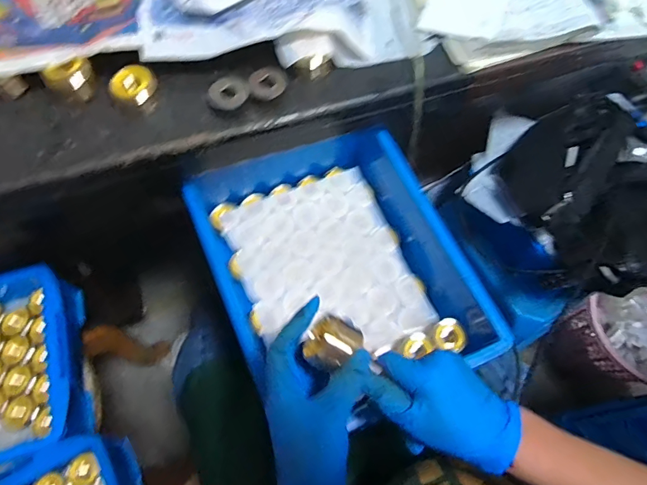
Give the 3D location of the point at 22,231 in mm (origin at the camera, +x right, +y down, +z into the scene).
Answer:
(-402, -15, 558)

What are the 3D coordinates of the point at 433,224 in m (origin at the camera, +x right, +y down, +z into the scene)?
(0.126, -0.021, 0.483)

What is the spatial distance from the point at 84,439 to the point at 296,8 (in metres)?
0.557

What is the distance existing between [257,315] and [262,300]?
0.022m

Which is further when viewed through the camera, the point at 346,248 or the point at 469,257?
the point at 469,257

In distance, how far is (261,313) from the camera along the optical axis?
0.501 m

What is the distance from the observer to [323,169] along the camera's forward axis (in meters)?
0.618

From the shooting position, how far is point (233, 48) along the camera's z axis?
432 mm

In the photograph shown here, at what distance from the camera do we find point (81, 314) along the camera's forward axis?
0.648 m

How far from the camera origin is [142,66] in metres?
0.418

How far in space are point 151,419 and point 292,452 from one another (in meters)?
0.825

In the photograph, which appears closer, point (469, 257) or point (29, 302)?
point (29, 302)

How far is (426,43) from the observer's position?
1.608ft

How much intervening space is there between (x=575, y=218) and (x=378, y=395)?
0.429 meters

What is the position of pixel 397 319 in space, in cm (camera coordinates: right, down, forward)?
(9.3, 9.8, 52.8)

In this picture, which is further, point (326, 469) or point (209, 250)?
point (209, 250)

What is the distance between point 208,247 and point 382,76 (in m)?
0.284

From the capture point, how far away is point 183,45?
42.8 centimetres

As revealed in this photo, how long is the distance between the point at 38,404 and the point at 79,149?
36.9cm

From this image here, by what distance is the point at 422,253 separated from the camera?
0.556 m

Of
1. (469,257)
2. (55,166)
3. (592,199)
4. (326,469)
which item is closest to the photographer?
(326,469)

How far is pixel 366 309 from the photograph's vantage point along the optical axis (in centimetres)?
53.2

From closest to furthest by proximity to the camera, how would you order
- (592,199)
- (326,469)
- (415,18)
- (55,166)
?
(326,469), (55,166), (415,18), (592,199)
